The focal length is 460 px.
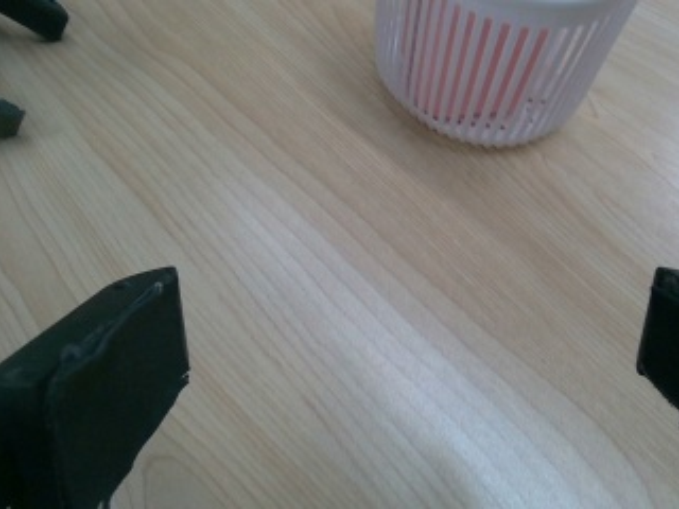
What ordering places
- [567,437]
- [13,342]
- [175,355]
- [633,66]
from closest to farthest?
1. [175,355]
2. [567,437]
3. [13,342]
4. [633,66]

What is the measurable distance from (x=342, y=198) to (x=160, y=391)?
0.545ft

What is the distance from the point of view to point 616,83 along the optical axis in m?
0.272

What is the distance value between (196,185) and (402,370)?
0.140 m

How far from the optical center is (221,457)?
176mm

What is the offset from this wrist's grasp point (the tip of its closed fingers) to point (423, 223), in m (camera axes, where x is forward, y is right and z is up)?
(0.113, 0.025, 0.022)

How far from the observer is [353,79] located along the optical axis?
0.279 meters

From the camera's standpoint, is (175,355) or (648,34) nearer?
(175,355)

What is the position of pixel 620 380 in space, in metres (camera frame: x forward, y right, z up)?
(0.183, 0.117, -0.052)

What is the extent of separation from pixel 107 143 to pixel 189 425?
164mm

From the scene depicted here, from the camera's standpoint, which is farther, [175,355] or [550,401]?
[550,401]

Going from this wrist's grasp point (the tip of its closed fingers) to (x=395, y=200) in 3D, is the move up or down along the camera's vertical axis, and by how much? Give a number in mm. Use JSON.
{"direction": "up", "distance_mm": 34}

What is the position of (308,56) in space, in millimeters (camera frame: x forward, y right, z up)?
(291, -19, 125)

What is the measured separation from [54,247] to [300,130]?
135 mm

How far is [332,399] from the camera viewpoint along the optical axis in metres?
0.185

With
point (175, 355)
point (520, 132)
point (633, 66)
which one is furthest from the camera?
point (633, 66)

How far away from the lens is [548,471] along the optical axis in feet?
0.550

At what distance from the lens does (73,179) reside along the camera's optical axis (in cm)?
24.8

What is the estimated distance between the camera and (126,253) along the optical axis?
22.4 centimetres

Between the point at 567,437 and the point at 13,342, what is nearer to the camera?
the point at 567,437

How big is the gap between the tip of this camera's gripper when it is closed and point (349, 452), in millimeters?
94

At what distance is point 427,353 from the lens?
193mm

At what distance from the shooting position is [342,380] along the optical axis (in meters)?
0.188

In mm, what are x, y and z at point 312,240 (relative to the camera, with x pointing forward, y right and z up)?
(223, -12, 7)

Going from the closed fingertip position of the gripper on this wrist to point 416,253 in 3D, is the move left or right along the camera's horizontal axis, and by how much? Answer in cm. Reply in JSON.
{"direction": "right", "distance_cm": 2.0}

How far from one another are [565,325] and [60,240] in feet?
0.779
